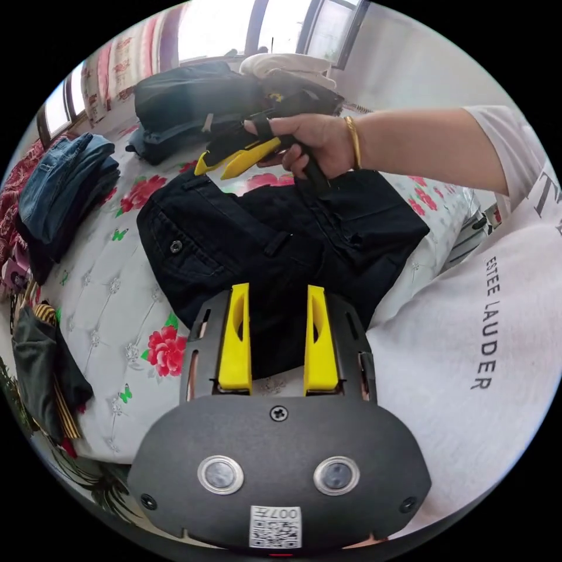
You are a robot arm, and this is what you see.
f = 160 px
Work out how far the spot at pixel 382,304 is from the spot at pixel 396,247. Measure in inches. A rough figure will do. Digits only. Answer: 5
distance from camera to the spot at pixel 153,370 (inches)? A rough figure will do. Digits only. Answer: 7
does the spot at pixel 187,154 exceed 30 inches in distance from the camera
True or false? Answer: false
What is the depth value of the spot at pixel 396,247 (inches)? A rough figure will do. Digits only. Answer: 12
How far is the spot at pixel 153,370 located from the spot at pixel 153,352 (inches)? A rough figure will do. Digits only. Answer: 1
